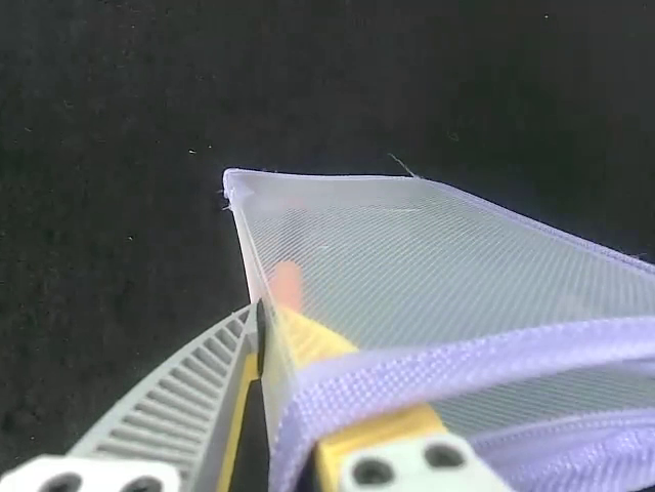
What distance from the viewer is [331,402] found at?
3.60 inches

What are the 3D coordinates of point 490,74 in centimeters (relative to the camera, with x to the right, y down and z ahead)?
(11.2, -10.7, 30.1)

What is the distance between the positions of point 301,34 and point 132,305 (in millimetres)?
190

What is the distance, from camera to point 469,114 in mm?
300

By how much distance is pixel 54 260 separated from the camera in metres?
0.266

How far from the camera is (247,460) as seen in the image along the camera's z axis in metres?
0.285

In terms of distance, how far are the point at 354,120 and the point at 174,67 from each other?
0.110m

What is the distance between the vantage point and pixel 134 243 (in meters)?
0.272

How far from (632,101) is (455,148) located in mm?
133

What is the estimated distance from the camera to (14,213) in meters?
0.262

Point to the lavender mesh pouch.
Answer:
[430, 267]

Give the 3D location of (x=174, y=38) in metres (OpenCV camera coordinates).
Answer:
(-0.082, -0.117, 0.270)

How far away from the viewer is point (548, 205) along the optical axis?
1.022ft

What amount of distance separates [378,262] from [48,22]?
0.741 ft

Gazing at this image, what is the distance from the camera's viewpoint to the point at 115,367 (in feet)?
0.895
